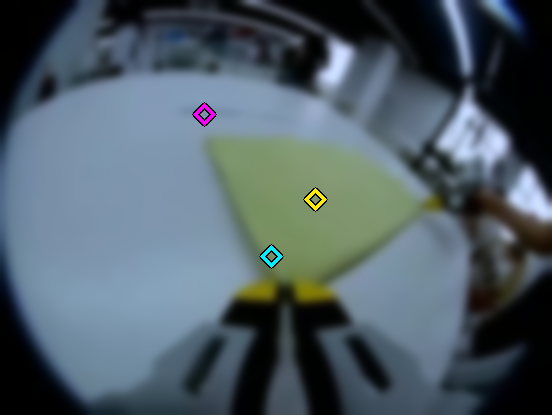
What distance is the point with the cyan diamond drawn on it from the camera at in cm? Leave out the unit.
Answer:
13.5
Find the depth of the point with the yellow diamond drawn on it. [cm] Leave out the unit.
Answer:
20.5
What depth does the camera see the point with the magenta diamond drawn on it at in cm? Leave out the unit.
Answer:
29.2
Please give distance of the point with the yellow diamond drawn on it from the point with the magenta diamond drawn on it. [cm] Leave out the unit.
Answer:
25.9
